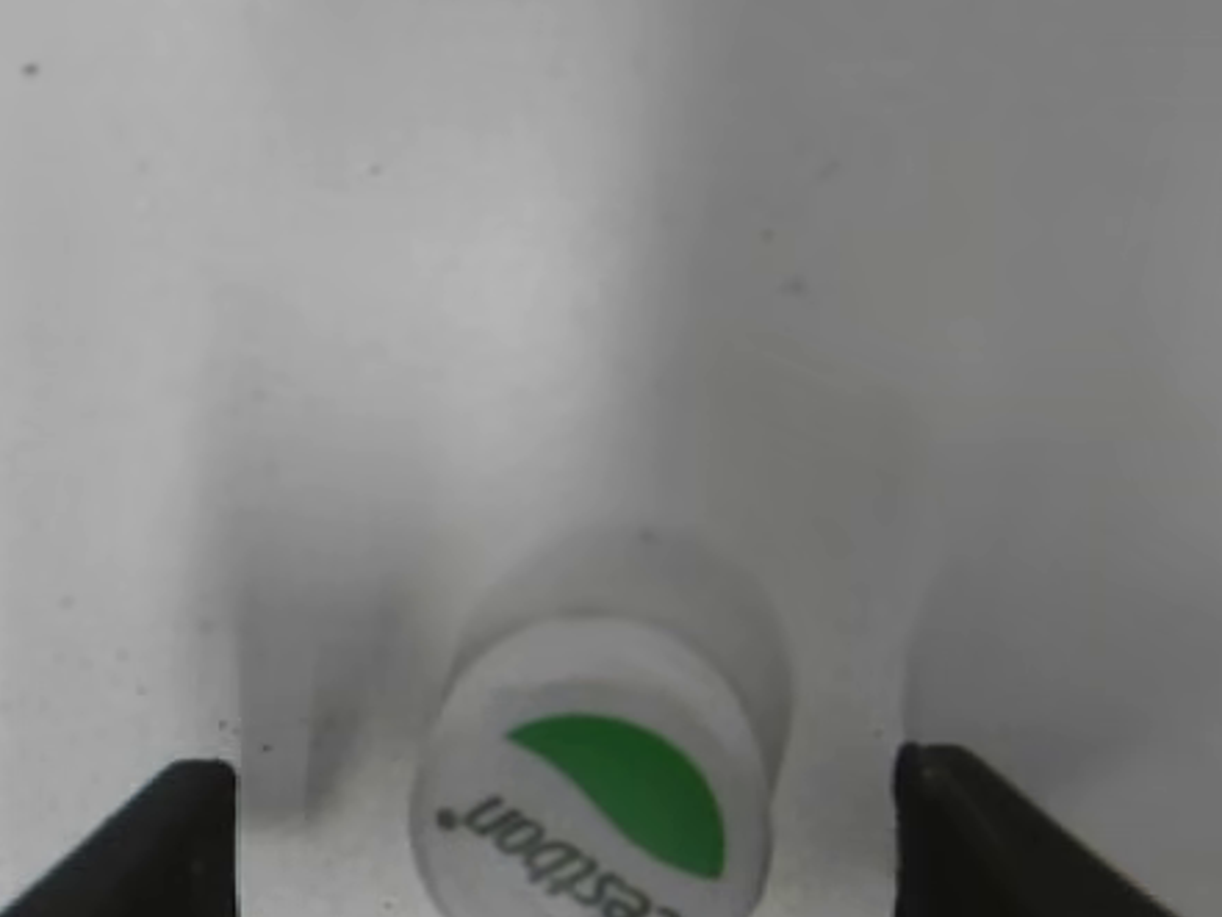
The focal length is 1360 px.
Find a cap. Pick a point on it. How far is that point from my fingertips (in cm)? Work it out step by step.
Where the fingertips would meet: pixel (566, 862), depth ≈ 12.1 cm
Cap: pixel (591, 796), depth ≈ 10.9 cm
Forward = object depth − fingertip depth = 10.9 − 12.1 = -1.2 cm
Right of the fingertips ≈ 0.2 cm
Down from the fingertips ≈ -0.8 cm
Total distance = √(forward² + right² + down²) = √((-1.2)² + 0.2² + (-0.8)²) = 1.5 cm
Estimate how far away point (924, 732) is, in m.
0.119
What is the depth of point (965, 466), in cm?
11.2
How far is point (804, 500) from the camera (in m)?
0.114
